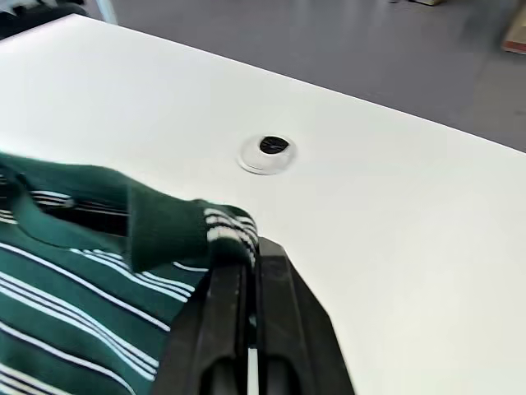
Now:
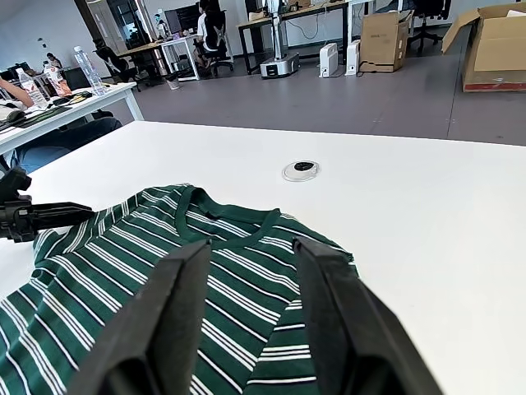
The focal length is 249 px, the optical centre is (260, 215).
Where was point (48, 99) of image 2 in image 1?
out of view
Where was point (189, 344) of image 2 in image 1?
on the gripper
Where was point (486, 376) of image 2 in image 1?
out of view
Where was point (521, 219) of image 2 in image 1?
out of view
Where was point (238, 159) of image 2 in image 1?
[187, 113]
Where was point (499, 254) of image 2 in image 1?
out of view
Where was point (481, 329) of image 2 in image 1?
out of view
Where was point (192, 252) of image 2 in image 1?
on the gripper
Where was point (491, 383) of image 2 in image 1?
out of view
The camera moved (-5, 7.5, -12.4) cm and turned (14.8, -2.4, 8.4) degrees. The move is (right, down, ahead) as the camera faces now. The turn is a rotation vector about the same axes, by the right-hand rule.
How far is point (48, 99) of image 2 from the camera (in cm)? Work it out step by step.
Match in image 1: out of view, so can't triangulate
Estimated depth ≈ 127.4 cm
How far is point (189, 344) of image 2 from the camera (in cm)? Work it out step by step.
Match in image 1: it moves with the camera, so can't triangulate
Estimated depth ≈ 7.3 cm
